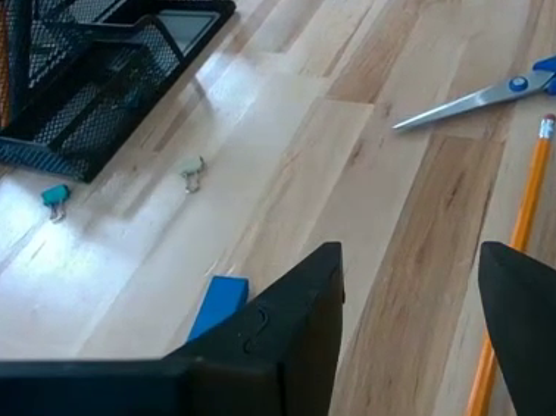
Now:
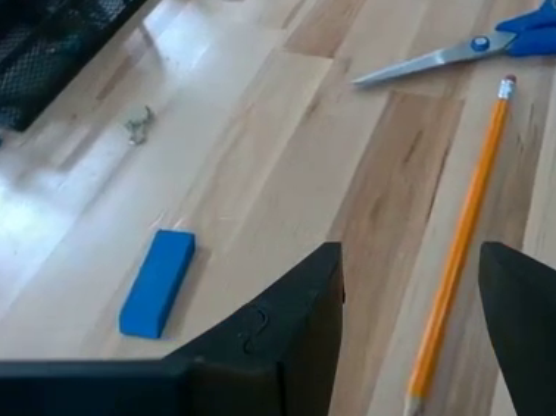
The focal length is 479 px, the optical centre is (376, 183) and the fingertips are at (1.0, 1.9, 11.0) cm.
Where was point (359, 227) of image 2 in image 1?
[406, 270]
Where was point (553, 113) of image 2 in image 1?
out of view
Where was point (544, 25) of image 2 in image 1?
out of view
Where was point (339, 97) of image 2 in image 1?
[381, 142]
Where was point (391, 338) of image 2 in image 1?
[441, 386]
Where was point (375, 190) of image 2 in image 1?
[420, 233]
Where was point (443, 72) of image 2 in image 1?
[483, 114]
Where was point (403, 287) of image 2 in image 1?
[452, 331]
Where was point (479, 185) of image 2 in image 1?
[523, 225]
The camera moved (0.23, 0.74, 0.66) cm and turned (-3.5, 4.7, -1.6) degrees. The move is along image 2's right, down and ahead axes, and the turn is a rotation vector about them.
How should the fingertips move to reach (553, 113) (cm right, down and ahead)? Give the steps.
Same point in image 1: out of view, so can't triangulate
Depth by eye ≈ 25.5 cm
Right of the camera = (x − centre x) × depth ÷ focal length = (553 − 376) × 25.5 ÷ 479 = 9.4 cm
Down from the camera = (y − centre y) × depth ÷ focal length = (113 − 183) × 25.5 ÷ 479 = -3.7 cm
Offset = (right, down, depth) − fingertips = (9.4, -3.7, 25.5) − (1.0, 1.9, 11.0) = (8.4, -5.6, 14.5) cm
Would the fingertips close on that exact spot? no
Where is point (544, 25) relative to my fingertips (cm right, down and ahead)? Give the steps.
Same point in image 1: out of view, so can't triangulate
Depth by eye ≈ 28.3 cm
Right of the camera = (x − centre x) × depth ÷ focal length = (544 − 376) × 28.3 ÷ 479 = 9.9 cm
Down from the camera = (y − centre y) × depth ÷ focal length = (25 − 183) × 28.3 ÷ 479 = -9.3 cm
Offset = (right, down, depth) − fingertips = (9.9, -9.3, 28.3) − (1.0, 1.9, 11.0) = (8.9, -11.2, 17.3) cm
Would the fingertips close on that exact spot? no
